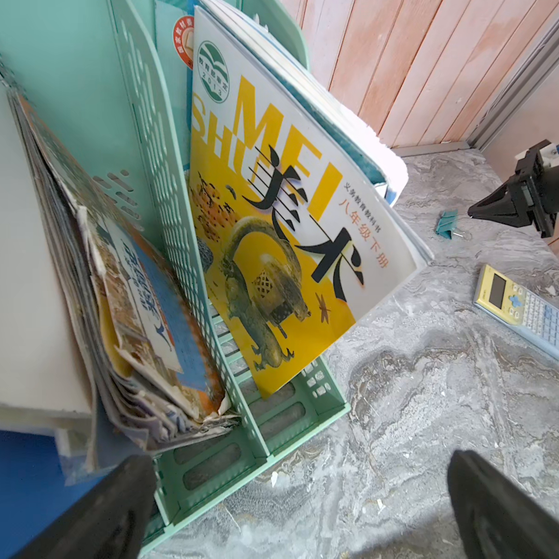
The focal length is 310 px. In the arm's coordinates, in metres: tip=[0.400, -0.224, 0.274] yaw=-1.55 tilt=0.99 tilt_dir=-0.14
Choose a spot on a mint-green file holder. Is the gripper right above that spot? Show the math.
Mint-green file holder: pixel (77, 49)
Where the gripper would land: (243, 468)
Offset right in the picture ≈ -0.130 m
Offset up in the picture ≈ 0.203 m
Picture right, in the arm's axes = (cos(yaw), sin(yaw)) = (cos(-1.55), sin(-1.55)) = (0.021, -1.000)
Picture up, in the arm's axes = (-sin(yaw), cos(yaw)) = (1.000, 0.021)
Move = offset right * picture right + offset up * picture up = -0.130 * (0.021, -1.000) + 0.203 * (1.000, 0.021) = (0.200, 0.134) m
New position = tip + move = (0.400, -0.224) + (0.200, 0.134) = (0.600, -0.090) m
Length of the move = sqrt(0.200^2 + 0.134^2) = 0.241 m
Lined up (within 0.02 m)? 0.241 >= 0.02, so no
